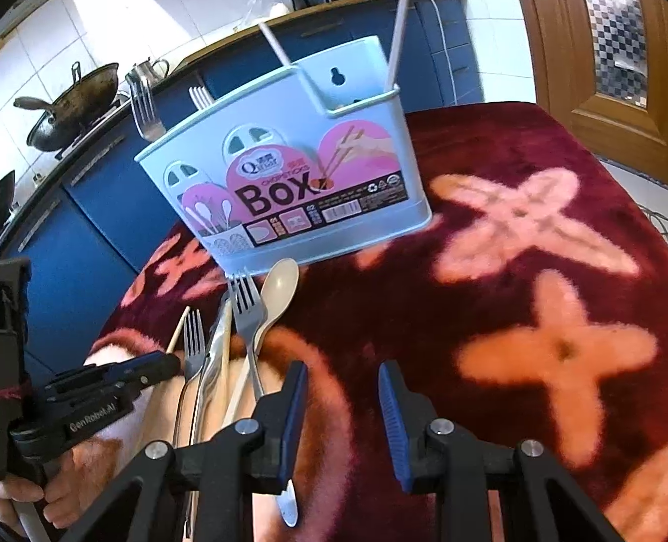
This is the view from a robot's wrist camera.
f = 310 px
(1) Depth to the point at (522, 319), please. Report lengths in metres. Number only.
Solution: 0.135
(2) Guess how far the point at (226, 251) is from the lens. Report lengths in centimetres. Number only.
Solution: 24.7
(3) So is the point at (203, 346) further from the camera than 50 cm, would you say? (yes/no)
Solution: no
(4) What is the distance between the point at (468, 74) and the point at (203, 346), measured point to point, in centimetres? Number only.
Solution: 150.9
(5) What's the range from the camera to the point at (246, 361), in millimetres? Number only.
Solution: 178
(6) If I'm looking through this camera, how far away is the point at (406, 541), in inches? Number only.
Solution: 3.4
